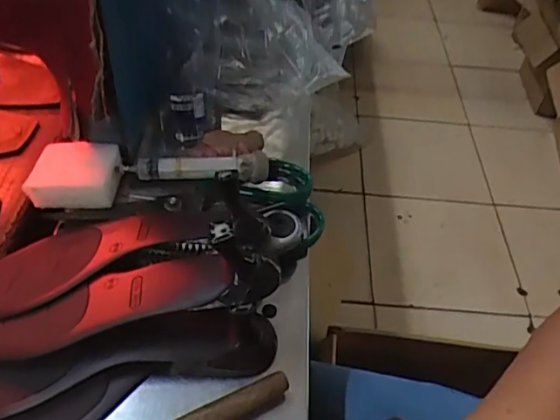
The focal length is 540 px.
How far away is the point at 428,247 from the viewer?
164.0cm

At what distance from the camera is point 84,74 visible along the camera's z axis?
39.6 cm

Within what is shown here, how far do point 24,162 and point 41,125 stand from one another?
0.054 metres

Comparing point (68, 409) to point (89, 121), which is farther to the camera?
point (89, 121)

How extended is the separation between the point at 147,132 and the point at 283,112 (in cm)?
13.6

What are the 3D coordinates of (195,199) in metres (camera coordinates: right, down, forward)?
(-0.069, -0.009, 0.443)

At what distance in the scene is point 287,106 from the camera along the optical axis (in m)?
0.560

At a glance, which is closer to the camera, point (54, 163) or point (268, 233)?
point (268, 233)

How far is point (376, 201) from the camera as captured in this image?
1681mm

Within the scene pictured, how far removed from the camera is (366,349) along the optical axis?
39.49 inches

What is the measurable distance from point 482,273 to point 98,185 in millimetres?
1489

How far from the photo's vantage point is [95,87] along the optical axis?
0.405 meters

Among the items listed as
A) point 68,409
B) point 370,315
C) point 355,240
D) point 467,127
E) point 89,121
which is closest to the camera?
point 68,409

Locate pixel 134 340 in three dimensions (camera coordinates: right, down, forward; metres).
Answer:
(-0.089, 0.079, 0.332)

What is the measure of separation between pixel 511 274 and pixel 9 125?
1.539 metres

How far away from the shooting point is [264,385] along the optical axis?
0.331 m

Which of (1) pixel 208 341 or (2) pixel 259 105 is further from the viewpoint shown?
(2) pixel 259 105

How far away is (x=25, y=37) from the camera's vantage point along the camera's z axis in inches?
15.29

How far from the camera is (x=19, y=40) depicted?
0.392m

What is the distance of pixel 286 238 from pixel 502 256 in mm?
1455

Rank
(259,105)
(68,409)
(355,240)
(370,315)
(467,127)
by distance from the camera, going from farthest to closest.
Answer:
(467,127) > (355,240) > (370,315) > (259,105) > (68,409)

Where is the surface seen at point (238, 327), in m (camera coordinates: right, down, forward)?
(-0.026, 0.073, 0.342)

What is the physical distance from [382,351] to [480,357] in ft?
0.602
